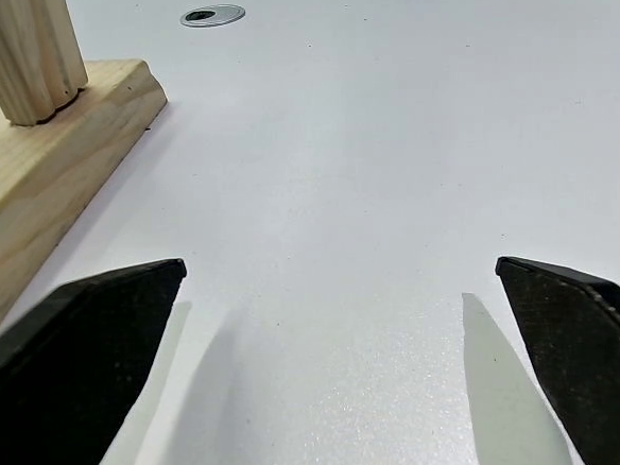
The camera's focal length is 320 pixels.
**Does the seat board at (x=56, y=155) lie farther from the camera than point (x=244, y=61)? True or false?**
false

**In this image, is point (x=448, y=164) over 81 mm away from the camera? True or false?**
true

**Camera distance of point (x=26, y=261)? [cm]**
13.0 cm

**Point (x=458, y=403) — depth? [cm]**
8.6 cm

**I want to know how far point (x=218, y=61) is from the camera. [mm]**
249 mm

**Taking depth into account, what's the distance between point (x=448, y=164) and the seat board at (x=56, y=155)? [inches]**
6.8 in

